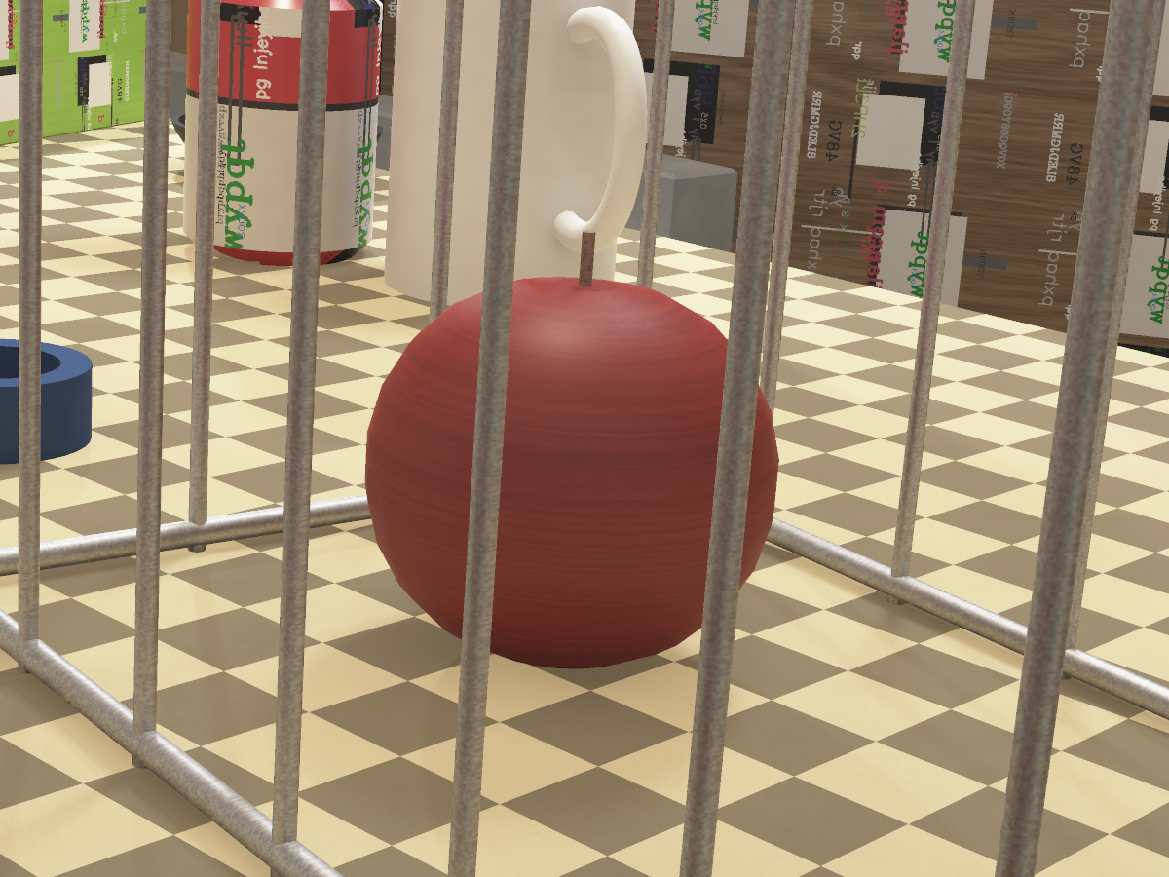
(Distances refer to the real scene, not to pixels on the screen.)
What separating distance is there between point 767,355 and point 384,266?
298 millimetres

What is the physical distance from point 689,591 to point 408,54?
0.36 m

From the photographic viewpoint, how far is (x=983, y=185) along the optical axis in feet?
9.87

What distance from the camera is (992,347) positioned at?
2.415 feet

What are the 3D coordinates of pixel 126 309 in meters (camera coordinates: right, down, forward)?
(-0.141, -0.040, 0.702)

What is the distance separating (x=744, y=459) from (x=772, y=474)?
0.18 metres

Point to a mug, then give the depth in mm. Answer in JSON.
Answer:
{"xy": [550, 140], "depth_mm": 723}

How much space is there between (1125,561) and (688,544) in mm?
161

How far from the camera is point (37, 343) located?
1.328 feet

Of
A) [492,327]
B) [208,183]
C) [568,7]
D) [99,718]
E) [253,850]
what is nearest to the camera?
[492,327]

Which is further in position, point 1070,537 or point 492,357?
point 492,357

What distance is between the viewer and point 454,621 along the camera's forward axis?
0.42m

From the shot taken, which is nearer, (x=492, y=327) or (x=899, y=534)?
(x=492, y=327)

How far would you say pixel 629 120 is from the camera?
0.69m

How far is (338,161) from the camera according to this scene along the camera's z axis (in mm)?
770

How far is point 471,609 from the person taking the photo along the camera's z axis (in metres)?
0.30

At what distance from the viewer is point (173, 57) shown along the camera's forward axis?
2.58m

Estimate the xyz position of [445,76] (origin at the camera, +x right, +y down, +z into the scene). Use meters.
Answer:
(-0.030, -0.079, 0.500)
